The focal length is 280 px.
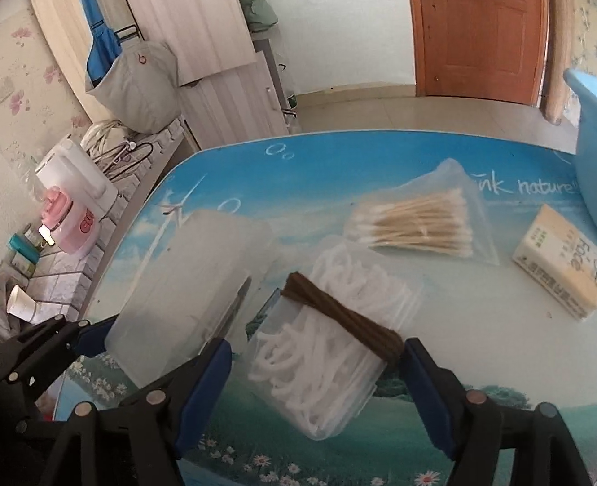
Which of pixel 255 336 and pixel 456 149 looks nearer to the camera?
pixel 255 336

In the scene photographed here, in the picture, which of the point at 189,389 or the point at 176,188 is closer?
the point at 189,389

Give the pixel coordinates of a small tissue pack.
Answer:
[563, 268]

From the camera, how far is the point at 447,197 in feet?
0.46

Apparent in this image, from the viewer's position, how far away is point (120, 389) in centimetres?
13.5

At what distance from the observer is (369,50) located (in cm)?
117.7

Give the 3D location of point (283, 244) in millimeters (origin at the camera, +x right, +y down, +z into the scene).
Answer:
(-10, 1, 175)

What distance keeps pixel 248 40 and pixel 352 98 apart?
93.8 cm

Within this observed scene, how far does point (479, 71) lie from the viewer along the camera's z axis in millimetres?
1111

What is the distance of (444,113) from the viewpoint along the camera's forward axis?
1194mm

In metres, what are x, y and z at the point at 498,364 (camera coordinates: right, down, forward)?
(0.095, 0.056, 0.096)

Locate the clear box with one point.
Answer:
(336, 360)

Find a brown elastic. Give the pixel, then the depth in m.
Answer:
(340, 315), 0.105 m

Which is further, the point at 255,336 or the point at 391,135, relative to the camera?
the point at 391,135

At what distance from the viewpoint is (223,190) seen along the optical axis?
9.21 inches

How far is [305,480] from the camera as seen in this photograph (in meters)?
0.09

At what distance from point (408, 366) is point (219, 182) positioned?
217 millimetres

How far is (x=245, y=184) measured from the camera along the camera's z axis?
9.06 inches

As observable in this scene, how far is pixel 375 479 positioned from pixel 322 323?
7.4 centimetres

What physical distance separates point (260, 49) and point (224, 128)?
43.8cm
